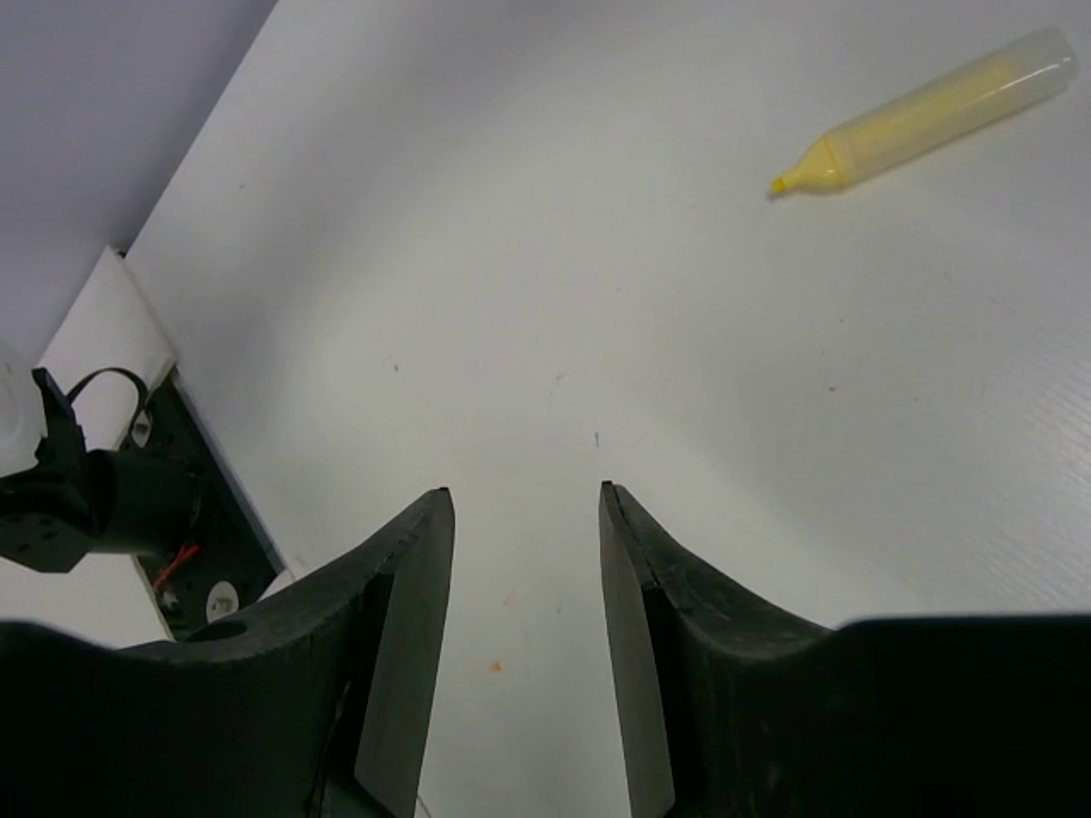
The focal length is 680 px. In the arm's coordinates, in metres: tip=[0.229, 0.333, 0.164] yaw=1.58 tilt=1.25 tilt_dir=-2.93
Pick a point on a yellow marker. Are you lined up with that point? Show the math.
Yellow marker: pixel (1032, 69)
Spot straight below the gripper: (720, 556)
Error right in the picture: about 0.129 m
Error up in the picture: about 0.154 m
Picture right, in the arm's axes = (cos(yaw), sin(yaw)) = (cos(1.58), sin(1.58)) = (-0.009, 1.000)
Picture up, in the arm's axes = (-sin(yaw), cos(yaw)) = (-1.000, -0.009)
Move = error right * picture right + error up * picture up = 0.129 * (-0.009, 1.000) + 0.154 * (-1.000, -0.009) = (-0.155, 0.128) m
Target = tip + move = (0.229, 0.333) + (-0.155, 0.128) = (0.074, 0.461) m
Length of the move = sqrt((-0.155)^2 + 0.128^2) = 0.201 m
Lined up (within 0.02 m)? 0.201 >= 0.02, so no
